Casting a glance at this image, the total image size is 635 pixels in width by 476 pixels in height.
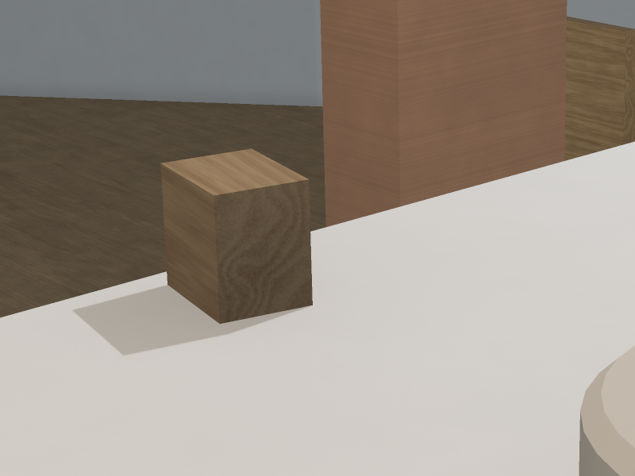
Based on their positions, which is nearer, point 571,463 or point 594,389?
point 594,389

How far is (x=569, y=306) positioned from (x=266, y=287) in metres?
0.085

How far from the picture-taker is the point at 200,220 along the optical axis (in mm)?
513

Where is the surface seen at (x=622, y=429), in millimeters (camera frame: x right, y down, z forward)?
(58, 37, 355)

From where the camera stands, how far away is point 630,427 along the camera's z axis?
35.6 centimetres

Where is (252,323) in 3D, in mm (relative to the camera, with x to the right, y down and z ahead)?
(-18, 24, 513)

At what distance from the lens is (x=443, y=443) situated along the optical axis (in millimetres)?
434

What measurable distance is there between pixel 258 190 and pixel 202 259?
26mm

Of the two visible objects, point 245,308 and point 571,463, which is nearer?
point 571,463

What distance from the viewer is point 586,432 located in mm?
363

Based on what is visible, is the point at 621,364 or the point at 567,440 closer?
the point at 621,364

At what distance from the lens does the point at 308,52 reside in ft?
12.919

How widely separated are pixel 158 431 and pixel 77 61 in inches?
145.01

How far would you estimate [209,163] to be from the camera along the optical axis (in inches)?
20.90

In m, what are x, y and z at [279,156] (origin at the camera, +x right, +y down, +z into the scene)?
(-0.075, -0.158, 3.601)

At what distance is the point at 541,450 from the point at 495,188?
8.26 inches

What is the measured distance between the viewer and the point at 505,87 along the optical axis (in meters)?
1.716

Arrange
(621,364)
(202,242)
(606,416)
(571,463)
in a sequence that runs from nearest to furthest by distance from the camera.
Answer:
(606,416)
(621,364)
(571,463)
(202,242)

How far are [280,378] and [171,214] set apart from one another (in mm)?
79

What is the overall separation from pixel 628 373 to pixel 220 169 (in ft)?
0.580

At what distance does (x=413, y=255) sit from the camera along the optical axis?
0.564 metres

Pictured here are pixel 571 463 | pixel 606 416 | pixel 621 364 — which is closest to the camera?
pixel 606 416

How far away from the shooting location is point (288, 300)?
52.1 centimetres
